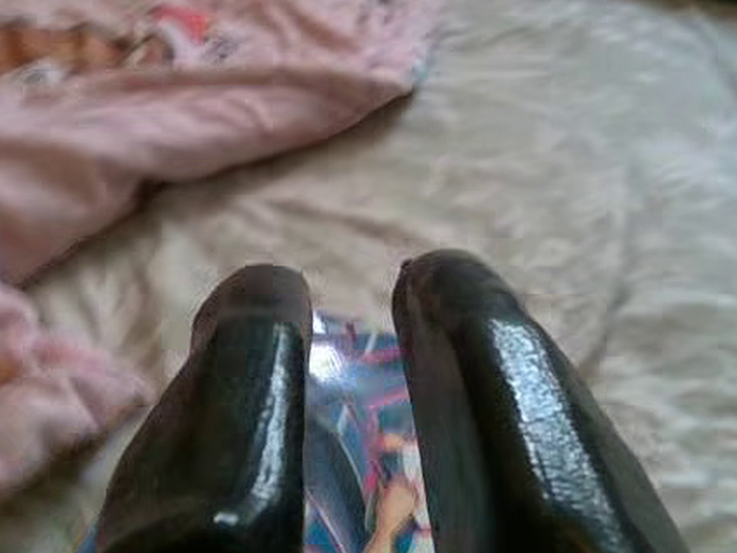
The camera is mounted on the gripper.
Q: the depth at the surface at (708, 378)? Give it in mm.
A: 399 mm.
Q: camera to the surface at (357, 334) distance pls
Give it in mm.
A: 375 mm.
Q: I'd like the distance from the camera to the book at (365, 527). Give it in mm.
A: 287 mm.
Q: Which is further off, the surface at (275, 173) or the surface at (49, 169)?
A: The surface at (275, 173).
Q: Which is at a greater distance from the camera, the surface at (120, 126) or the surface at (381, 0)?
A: The surface at (381, 0).
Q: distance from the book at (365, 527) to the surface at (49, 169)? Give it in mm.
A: 258 mm.
